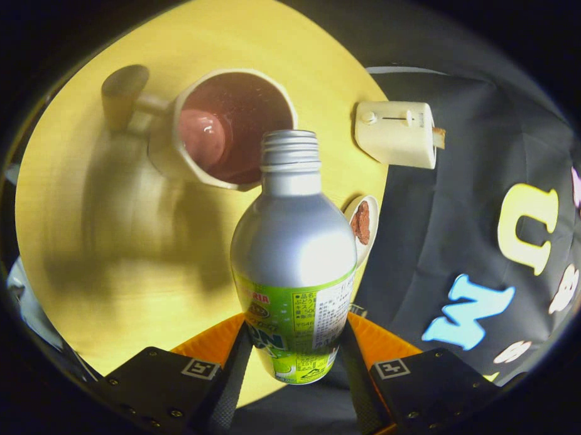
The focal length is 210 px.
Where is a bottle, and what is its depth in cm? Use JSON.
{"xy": [293, 243], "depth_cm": 7.7}
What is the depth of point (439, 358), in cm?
6.2
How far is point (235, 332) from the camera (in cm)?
11.1
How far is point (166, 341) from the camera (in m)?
0.213
